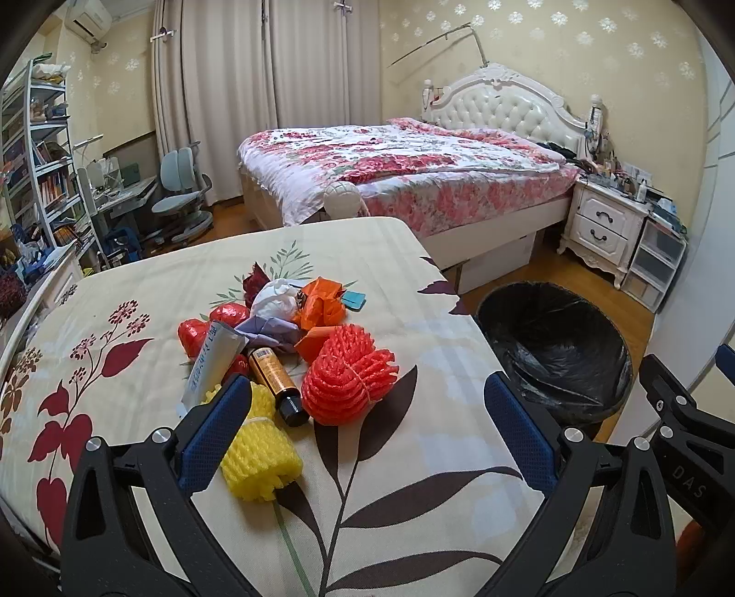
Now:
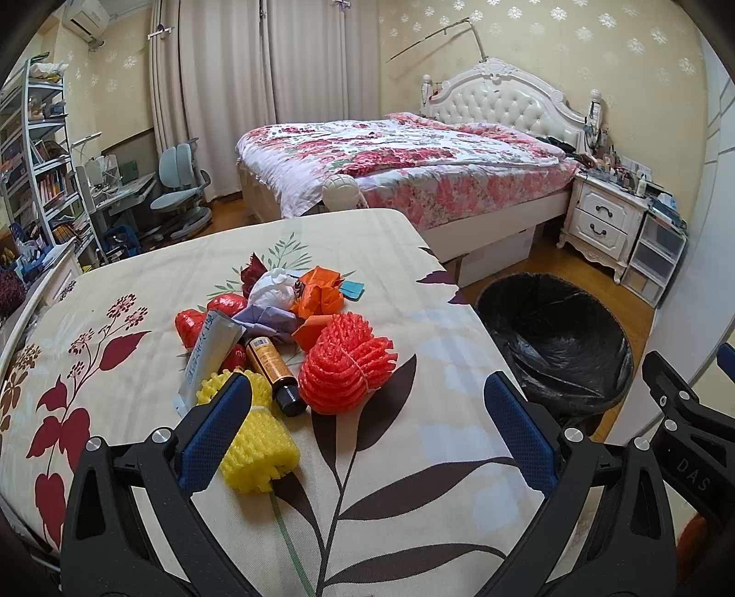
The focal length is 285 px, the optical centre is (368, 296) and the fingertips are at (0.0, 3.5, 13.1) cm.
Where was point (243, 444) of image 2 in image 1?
[248, 455]
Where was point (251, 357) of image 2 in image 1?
[254, 367]
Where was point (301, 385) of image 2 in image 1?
[304, 396]
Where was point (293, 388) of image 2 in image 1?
[296, 399]
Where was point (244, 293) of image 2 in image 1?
[246, 302]
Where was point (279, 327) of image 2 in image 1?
[281, 337]
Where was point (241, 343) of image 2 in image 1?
[244, 353]
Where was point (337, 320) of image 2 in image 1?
[340, 332]
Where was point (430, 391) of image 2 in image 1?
[430, 402]
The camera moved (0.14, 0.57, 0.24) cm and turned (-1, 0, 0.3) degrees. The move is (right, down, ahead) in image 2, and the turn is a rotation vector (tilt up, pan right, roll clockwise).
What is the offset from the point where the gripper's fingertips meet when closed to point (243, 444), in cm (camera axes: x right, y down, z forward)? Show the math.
In image 1: (248, 455)
Lens distortion: too large to triangulate
Depth ≈ 13.2 cm
Right of the camera ≈ -7.0 cm
Down from the camera ≈ 8.3 cm
Offset = (right, down, depth) - fingertips = (-7.0, 8.3, 13.2) - (0.0, 3.5, 13.1) = (-7.0, 4.8, 0.1) cm
Between the fingers? no
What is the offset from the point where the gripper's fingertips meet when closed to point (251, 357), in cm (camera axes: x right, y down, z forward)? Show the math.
In image 1: (254, 367)
Lens distortion: small
Corrected for the turn = (254, 367) rotated by (1, 0, -0.3) degrees = (255, 362)
Parallax in y = 362 - 357 = 5 px, too small to triangulate
Depth ≈ 20.4 cm
Right of the camera ≈ -9.1 cm
Down from the camera ≈ 4.7 cm
Offset = (right, down, depth) - fingertips = (-9.1, 4.7, 20.4) - (0.0, 3.5, 13.1) = (-9.1, 1.2, 7.3) cm
Between the fingers? no
